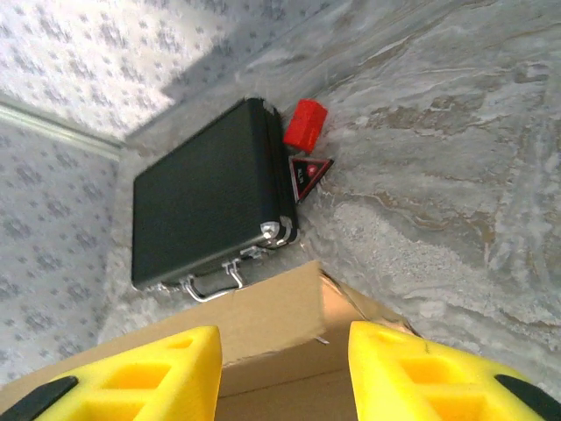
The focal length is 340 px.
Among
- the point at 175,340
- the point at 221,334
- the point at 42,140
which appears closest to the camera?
the point at 175,340

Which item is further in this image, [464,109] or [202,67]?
[202,67]

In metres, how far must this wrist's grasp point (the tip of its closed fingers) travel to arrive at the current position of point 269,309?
0.049

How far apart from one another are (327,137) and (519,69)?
0.208 meters

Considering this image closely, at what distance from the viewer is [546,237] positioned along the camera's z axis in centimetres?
27.6

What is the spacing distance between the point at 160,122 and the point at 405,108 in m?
0.537

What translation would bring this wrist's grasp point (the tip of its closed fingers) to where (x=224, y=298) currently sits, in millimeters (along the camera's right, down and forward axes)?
(-28, 6, 69)

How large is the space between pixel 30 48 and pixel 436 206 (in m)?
0.676

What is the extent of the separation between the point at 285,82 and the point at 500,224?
350 mm

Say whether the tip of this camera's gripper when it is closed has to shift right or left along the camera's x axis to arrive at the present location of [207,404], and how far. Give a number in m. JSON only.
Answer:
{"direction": "left", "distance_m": 0.019}

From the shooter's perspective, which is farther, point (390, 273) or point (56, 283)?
point (56, 283)

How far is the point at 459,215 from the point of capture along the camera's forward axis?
1.053ft

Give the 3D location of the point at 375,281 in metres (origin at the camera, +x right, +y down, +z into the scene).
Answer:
(0.098, 0.073, 0.358)

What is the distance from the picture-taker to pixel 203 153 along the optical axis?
48.8 cm

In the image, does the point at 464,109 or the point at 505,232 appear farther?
the point at 464,109

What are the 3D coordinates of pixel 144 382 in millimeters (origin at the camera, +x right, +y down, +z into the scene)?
(-30, 37, 73)

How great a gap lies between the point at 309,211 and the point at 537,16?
29.7 centimetres

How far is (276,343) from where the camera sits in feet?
0.426

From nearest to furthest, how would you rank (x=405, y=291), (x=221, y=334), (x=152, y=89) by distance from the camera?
(x=221, y=334) → (x=405, y=291) → (x=152, y=89)

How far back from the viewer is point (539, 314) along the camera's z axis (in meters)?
0.268

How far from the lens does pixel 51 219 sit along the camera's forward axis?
0.716m

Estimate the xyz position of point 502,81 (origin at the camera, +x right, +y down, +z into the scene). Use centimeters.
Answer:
(21.1, -12.4, 32.4)

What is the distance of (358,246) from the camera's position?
379mm

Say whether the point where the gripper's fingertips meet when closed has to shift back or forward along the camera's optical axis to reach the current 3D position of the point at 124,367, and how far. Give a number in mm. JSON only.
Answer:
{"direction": "back", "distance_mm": 23}

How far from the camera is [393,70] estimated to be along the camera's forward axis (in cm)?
40.1

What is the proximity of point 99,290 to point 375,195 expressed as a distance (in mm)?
657

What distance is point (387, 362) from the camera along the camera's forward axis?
2.68 inches
